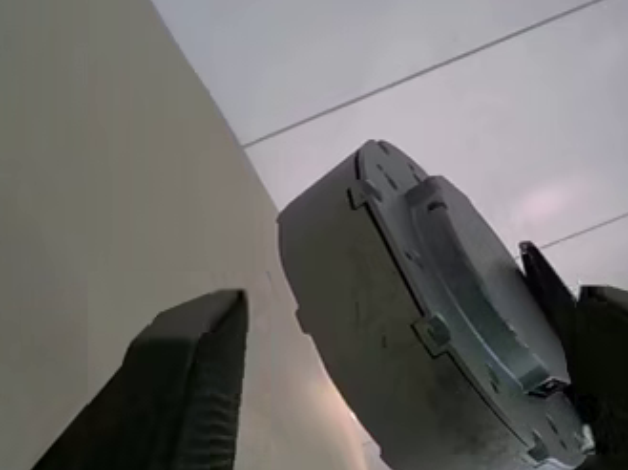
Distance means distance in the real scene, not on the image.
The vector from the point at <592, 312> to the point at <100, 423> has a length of 6.2 centimetres.
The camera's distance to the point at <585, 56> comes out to 76.6 centimetres.
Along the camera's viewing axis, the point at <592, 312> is 9.6 centimetres out.
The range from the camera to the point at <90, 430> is 6.9 centimetres.
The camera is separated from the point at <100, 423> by 7.0 centimetres.
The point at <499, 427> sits 10.9 centimetres from the camera.
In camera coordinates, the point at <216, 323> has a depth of 8.4 centimetres.
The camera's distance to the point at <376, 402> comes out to 11.3 centimetres.
